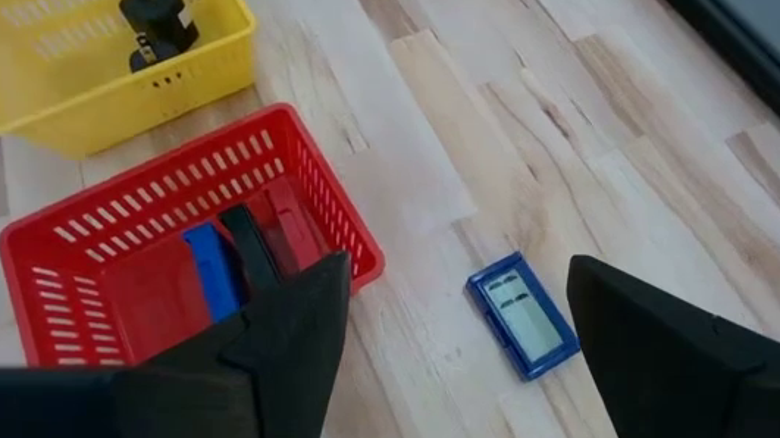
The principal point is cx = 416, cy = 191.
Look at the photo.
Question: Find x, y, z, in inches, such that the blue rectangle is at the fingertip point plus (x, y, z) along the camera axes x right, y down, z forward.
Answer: (1.9, 1.9, 6.0)

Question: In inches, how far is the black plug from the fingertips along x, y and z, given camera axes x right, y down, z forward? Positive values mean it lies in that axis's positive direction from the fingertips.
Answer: (-7.2, -5.3, 7.8)

